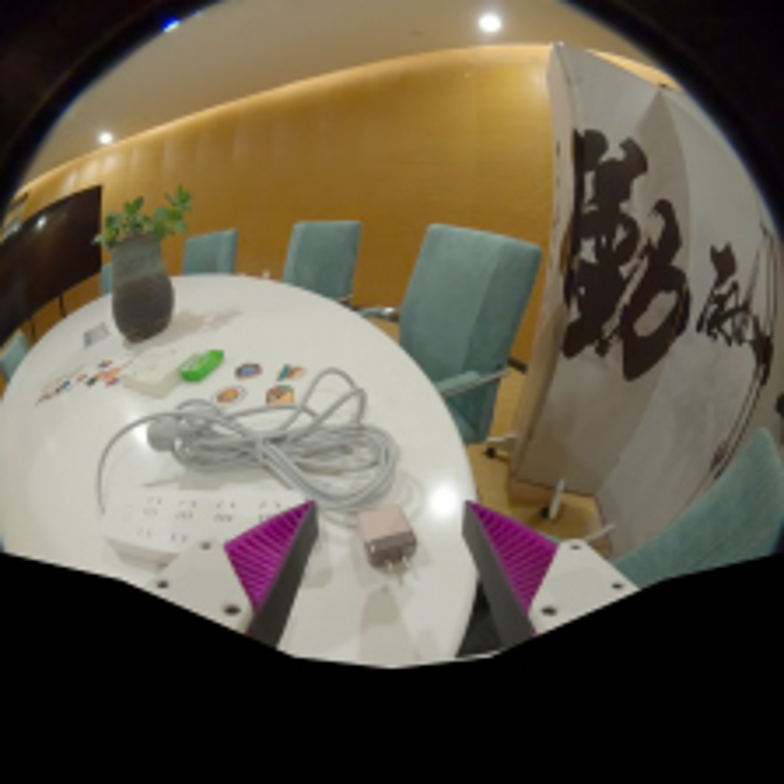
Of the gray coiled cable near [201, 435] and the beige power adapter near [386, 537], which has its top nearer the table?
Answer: The beige power adapter.
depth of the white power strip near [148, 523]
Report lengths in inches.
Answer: Approximately 7.3 inches.
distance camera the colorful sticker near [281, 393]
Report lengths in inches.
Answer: Approximately 16.8 inches.
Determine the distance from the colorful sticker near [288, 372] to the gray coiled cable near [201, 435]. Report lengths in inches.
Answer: Approximately 8.8 inches.
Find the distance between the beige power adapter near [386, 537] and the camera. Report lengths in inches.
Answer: Approximately 8.5 inches.
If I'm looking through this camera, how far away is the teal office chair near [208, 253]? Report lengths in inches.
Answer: Approximately 61.8 inches.
